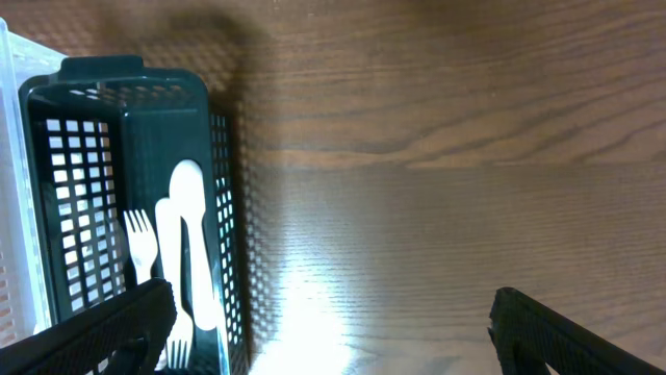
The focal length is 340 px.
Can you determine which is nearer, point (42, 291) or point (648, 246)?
point (42, 291)

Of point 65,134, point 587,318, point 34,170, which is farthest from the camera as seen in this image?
point 587,318

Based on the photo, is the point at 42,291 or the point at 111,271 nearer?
the point at 42,291

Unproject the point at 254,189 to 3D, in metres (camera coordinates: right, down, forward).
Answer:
(-0.069, 0.003, 0.309)

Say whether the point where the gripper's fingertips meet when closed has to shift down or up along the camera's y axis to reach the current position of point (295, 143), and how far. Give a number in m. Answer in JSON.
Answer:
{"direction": "up", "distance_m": 0.073}

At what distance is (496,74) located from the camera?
28.5 centimetres

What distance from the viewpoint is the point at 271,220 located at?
0.312 m

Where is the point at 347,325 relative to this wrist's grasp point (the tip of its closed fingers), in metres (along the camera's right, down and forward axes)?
(0.016, 0.098, 0.226)

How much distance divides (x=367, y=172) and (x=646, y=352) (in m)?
0.305

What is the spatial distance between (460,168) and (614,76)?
146 millimetres

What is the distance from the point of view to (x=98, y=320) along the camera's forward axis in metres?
0.071

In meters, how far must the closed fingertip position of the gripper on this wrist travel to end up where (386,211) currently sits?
0.217

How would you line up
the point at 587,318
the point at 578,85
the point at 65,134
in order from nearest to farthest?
the point at 65,134, the point at 578,85, the point at 587,318

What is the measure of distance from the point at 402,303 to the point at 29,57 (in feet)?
1.157

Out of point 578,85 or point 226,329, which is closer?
point 226,329

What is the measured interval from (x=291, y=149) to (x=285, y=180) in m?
0.029

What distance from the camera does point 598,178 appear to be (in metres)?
0.291

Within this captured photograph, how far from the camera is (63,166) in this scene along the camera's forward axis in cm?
24.6

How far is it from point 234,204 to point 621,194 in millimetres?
341

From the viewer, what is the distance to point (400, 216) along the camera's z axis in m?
0.305

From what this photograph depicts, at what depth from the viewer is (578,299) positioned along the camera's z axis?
305 mm

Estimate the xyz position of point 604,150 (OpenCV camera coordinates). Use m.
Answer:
(0.236, -0.031, 0.288)

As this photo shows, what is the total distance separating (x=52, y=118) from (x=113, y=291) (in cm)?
15.1

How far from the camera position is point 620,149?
0.942 ft

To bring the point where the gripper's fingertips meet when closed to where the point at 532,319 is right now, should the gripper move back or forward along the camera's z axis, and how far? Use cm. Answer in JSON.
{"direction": "back", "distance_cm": 2.0}

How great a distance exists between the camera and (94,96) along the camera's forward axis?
248 mm

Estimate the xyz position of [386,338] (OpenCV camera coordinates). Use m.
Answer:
(0.054, 0.144, 0.320)
